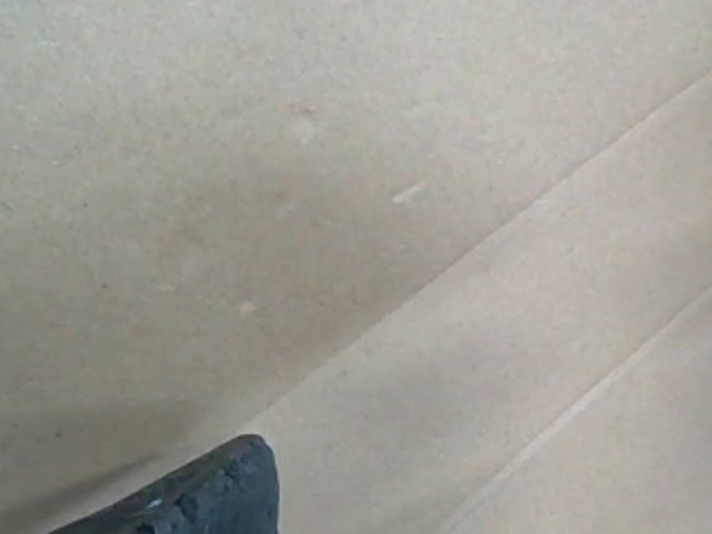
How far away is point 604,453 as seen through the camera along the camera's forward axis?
217mm

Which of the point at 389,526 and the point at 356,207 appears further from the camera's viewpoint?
the point at 389,526

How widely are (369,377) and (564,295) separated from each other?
0.152 ft

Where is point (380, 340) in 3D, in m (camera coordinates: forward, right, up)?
(0.176, 0.005, -0.013)

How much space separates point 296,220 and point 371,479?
5.5 centimetres

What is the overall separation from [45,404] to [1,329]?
0.013 m

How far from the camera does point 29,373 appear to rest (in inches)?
5.83

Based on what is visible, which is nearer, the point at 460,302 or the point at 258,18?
the point at 258,18

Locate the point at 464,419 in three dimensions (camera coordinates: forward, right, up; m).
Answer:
(0.192, 0.022, -0.031)

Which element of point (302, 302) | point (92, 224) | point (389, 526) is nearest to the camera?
point (92, 224)

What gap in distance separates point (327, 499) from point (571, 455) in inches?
2.41

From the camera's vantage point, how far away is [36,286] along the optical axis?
14.5 cm

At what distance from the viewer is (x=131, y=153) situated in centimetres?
14.6

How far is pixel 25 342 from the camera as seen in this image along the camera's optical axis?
14.7 centimetres

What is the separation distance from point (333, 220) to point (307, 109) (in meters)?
0.019

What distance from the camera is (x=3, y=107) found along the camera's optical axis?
0.448 ft

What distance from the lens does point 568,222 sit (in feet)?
0.623

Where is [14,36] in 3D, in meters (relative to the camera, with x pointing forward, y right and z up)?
(0.135, -0.042, 0.029)

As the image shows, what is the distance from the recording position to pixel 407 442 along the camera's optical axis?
0.186 meters

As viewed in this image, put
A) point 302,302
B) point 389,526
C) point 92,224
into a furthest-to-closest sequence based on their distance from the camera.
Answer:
point 389,526
point 302,302
point 92,224

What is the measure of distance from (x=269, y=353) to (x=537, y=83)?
68 mm

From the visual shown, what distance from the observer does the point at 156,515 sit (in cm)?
11.2
